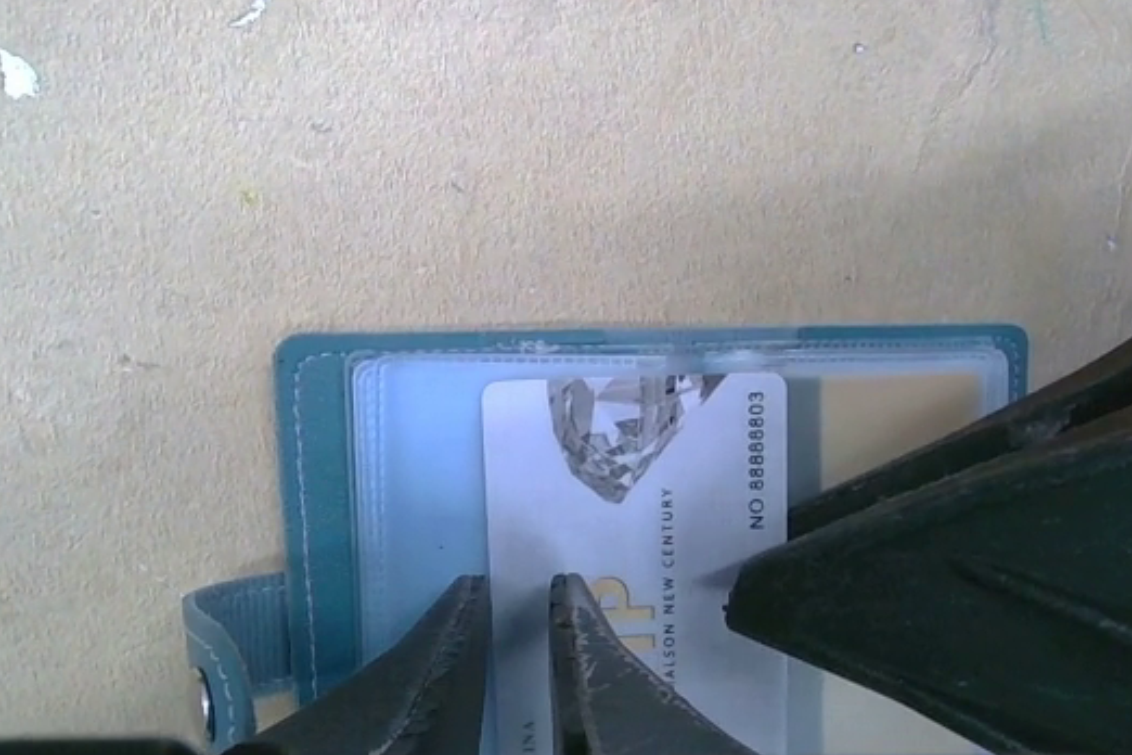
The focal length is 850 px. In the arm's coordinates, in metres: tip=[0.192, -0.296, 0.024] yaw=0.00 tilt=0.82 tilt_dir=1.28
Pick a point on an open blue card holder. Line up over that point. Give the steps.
Open blue card holder: pixel (319, 495)
Spot straight below the gripper: (515, 592)
Offset right in the image ≈ -0.033 m
Offset up in the image ≈ 0.018 m
Image right, in the arm's axes = (cos(yaw), sin(yaw)) = (cos(0.00), sin(0.00)) = (1.000, 0.000)
Image up, in the arm's axes = (-sin(yaw), cos(yaw)) = (0.000, 1.000)
Move = offset right * image right + offset up * image up = -0.033 * (1.000, 0.000) + 0.018 * (0.000, 1.000) = (-0.033, 0.018) m
New position = tip + move = (0.192, -0.296) + (-0.033, 0.018) = (0.159, -0.278) m
Length of the move = sqrt((-0.033)^2 + 0.018^2) = 0.038 m
Already lined up (within 0.02 m)? 0.038 >= 0.02, so no
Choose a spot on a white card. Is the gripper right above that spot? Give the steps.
White card: pixel (664, 489)
Spot straight below the gripper: (515, 592)
Offset right in the image ≈ 0.028 m
Offset up in the image ≈ 0.018 m
Image right, in the arm's axes = (cos(yaw), sin(yaw)) = (cos(0.00), sin(0.00)) = (1.000, 0.000)
Image up, in the arm's axes = (-sin(yaw), cos(yaw)) = (0.000, 1.000)
Move = offset right * image right + offset up * image up = 0.028 * (1.000, 0.000) + 0.018 * (0.000, 1.000) = (0.028, 0.018) m
New position = tip + move = (0.192, -0.296) + (0.028, 0.018) = (0.220, -0.278) m
Length of the move = sqrt(0.028^2 + 0.018^2) = 0.033 m
Lined up (within 0.02 m)? 0.033 >= 0.02, so no
